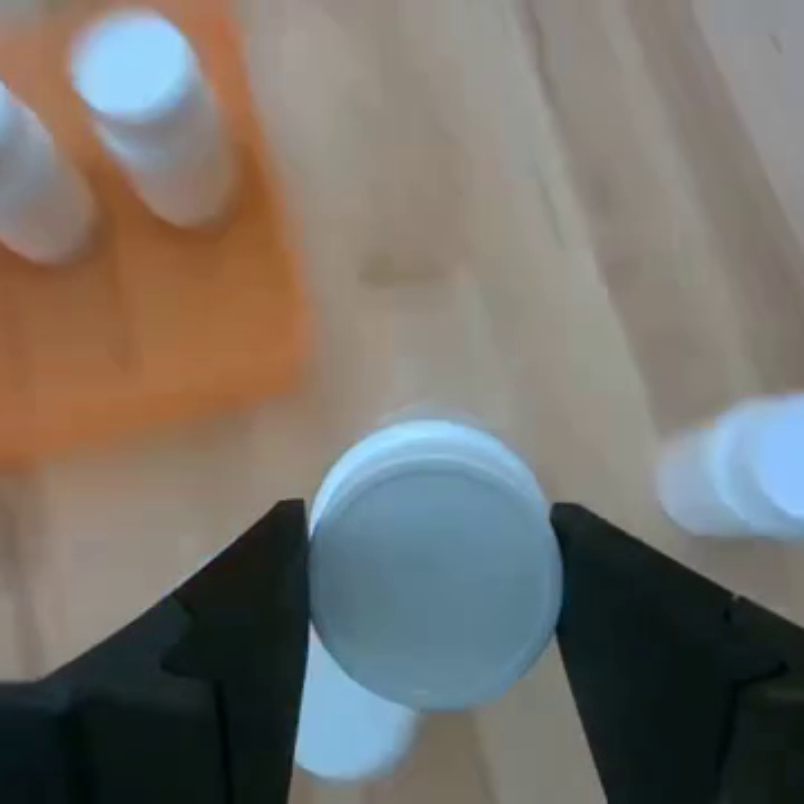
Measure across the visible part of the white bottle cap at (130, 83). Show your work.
Physical span ~ 3.5 cm
Opposite edges: (93, 110), (188, 43)
Span in the image = sqrt((188 - 93)**2 + (110 - 43)**2) = 116 px
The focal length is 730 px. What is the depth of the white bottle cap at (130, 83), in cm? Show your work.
Depth = focal length * physical span / span in the image = 730 * 3.5 / 116 = 22.0 cm
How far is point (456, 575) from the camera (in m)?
0.097
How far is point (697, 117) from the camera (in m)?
0.295
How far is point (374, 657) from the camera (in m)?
0.098
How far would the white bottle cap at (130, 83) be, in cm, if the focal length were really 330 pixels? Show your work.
Depth = focal length * physical span / span in the image = 330 * 3.5 / 116 = 10.0 cm
